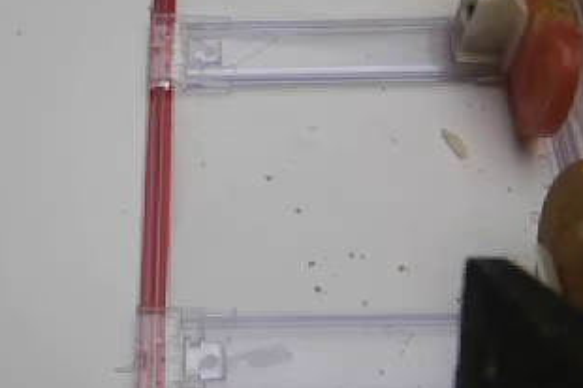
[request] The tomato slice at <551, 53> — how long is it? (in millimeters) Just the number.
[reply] 49
